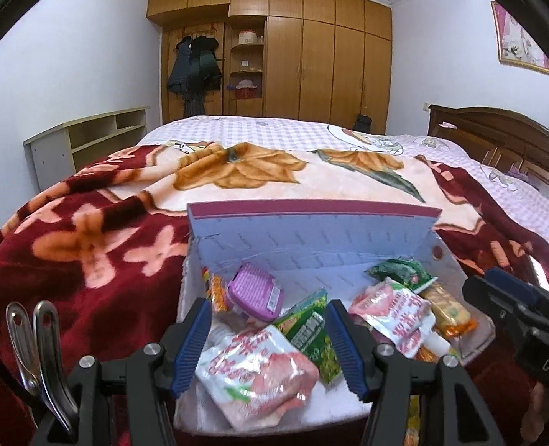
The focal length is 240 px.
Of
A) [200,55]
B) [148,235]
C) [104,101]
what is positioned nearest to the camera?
[148,235]

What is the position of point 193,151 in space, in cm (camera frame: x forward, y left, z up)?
(58.1, 21.5, 19.3)

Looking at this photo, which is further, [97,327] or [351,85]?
[351,85]

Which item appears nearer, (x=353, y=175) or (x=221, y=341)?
(x=221, y=341)

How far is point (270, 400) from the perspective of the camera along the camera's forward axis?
11.6cm

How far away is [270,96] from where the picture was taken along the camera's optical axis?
2.459 meters

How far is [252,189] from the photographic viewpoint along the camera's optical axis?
45.7 cm

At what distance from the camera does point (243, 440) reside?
115mm

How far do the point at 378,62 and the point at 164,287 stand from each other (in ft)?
10.808

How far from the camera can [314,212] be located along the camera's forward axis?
21.2cm

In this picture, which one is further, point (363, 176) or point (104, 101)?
point (104, 101)

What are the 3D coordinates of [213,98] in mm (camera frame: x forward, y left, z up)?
(2821, 808, 1722)

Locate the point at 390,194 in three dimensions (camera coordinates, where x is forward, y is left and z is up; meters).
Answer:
(0.510, -0.276, 0.072)

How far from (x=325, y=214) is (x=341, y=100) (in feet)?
9.399

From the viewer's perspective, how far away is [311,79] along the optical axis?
2.381 metres

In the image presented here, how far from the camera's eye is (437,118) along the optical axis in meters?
1.672

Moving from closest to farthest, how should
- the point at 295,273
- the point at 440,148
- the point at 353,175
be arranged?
the point at 295,273
the point at 353,175
the point at 440,148

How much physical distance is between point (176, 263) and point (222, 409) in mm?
167

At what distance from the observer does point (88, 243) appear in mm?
237

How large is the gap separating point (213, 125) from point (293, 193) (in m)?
0.622

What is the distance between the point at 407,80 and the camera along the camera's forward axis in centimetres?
206.3

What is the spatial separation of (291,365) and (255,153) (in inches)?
24.32

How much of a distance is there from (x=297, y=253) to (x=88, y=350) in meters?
0.228
